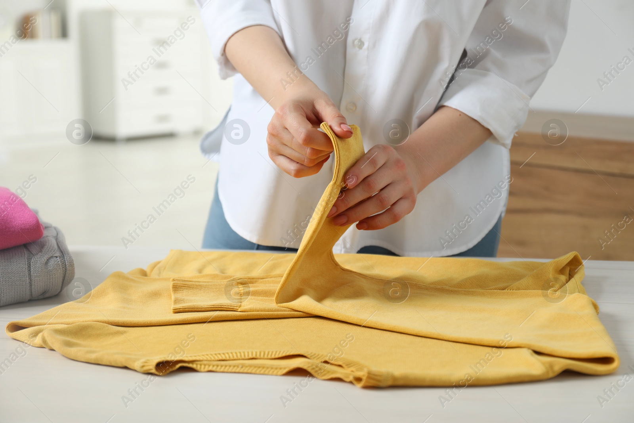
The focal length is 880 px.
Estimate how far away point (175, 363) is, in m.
0.808
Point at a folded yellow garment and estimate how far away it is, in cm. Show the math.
Position in the image: (344, 305)
Edge pixels: (11, 323), (596, 319)
Size in pixels = sqrt((596 - 11)**2 + (323 - 319)**2) = 585 px
Actual size ~ 59.2 cm
Depth = focal length * actual size / size in pixels = 880 * 59.2 / 585 = 89.1 cm
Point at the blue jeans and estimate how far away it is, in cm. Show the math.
Position in the image: (235, 241)
Edge pixels: (205, 231), (496, 248)
Size in pixels = sqrt((496 - 205)**2 + (248 - 231)**2) = 291 px
Actual size ~ 39.6 cm
Depth = focal length * actual size / size in pixels = 880 * 39.6 / 291 = 119.8 cm
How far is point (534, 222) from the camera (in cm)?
207.8
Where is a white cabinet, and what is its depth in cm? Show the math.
Position in the image: (142, 71)
Edge pixels: (120, 10), (162, 133)
Size in pixels = sqrt((162 - 120)**2 + (133 - 10)**2) = 130 px
Actual size ~ 67.1 cm
Depth = focal length * actual size / size in pixels = 880 * 67.1 / 130 = 454.2 cm
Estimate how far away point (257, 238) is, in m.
1.150
